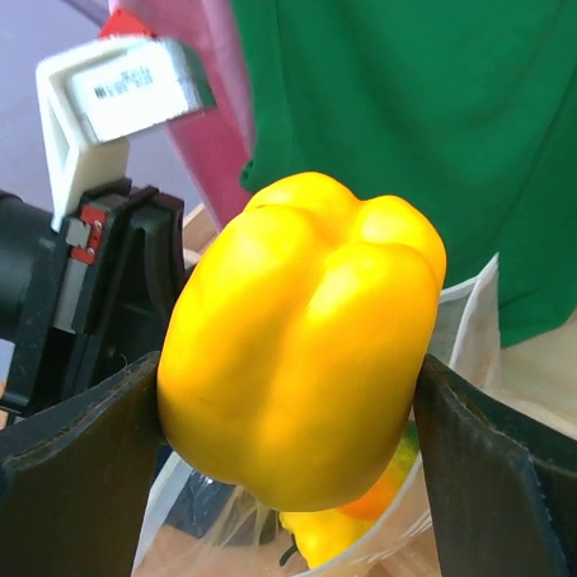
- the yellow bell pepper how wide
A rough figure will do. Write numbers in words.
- six centimetres
